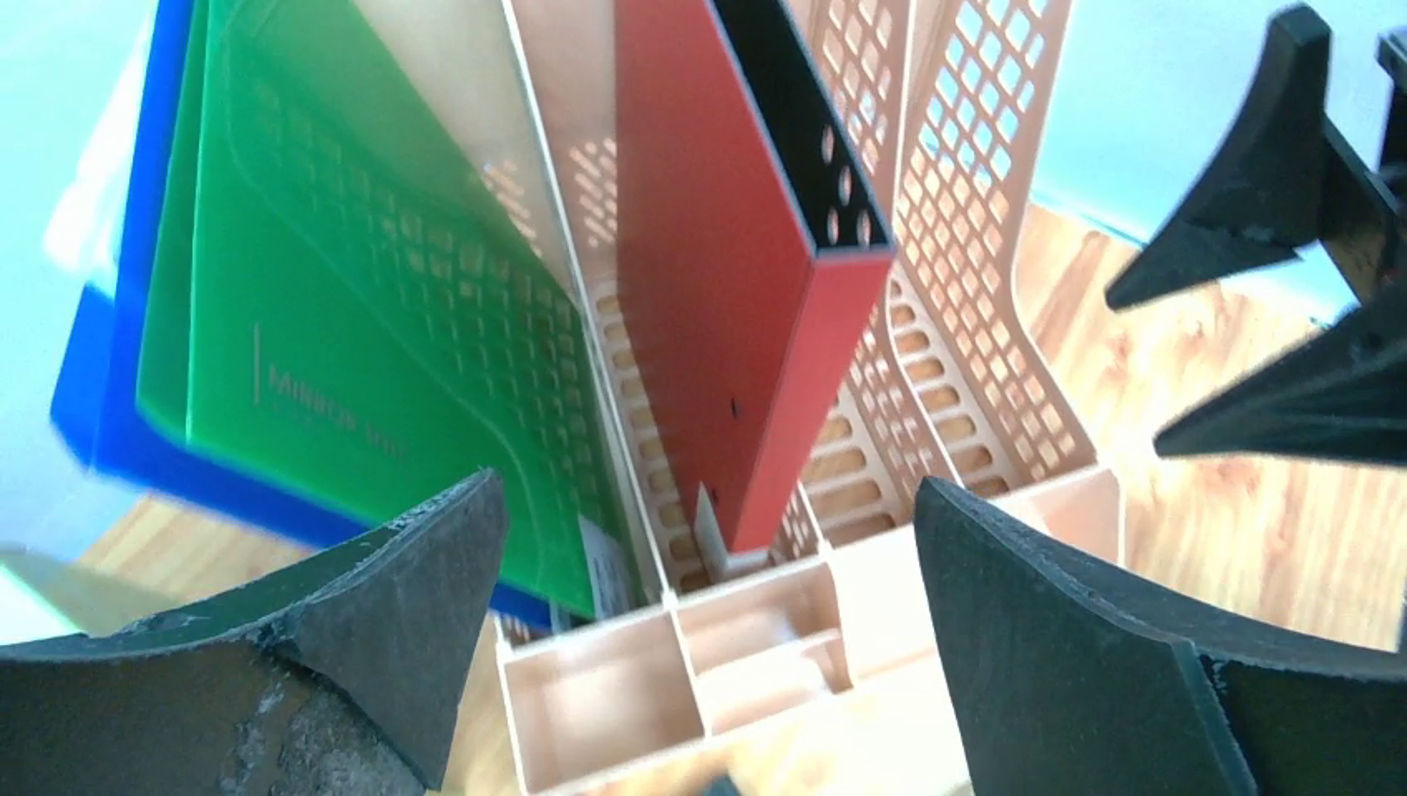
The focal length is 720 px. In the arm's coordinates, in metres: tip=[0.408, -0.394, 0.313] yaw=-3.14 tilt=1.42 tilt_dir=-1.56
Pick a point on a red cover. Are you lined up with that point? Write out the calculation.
Red cover: at (754, 231)
Spot straight below the gripper: (722, 696)
Gap right in the image ~ 0.010 m
Gap up in the image ~ 0.079 m
Image right, in the arm's axes = (cos(yaw), sin(yaw)) = (cos(-3.14), sin(-3.14)) = (-1.000, -0.002)
Image up, in the arm's axes = (-sin(yaw), cos(yaw)) = (0.002, -1.000)
Move = gap right * image right + gap up * image up = 0.010 * (-1.000, -0.002) + 0.079 * (0.002, -1.000) = (-0.010, -0.079) m
Target = tip + move = (0.408, -0.394) + (-0.010, -0.079) = (0.398, -0.473) m
Length of the move = sqrt((-0.010)**2 + (-0.079)**2) = 0.080 m
Lined up (within 0.02 m)? 0.080 >= 0.02, so no
